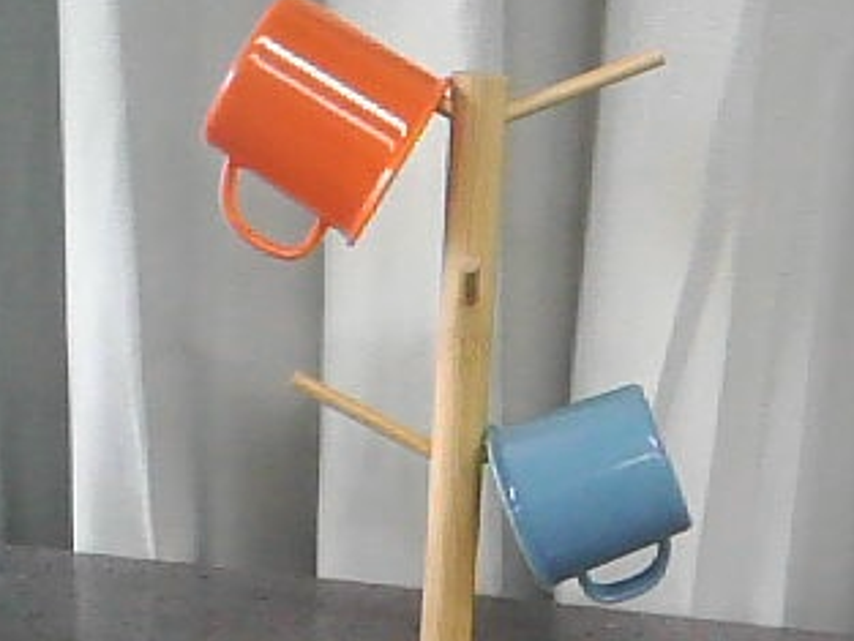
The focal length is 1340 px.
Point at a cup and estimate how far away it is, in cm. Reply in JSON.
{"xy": [585, 475], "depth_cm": 52.9}
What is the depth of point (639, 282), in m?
0.665
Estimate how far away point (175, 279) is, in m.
0.691
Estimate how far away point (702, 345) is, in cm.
66.8
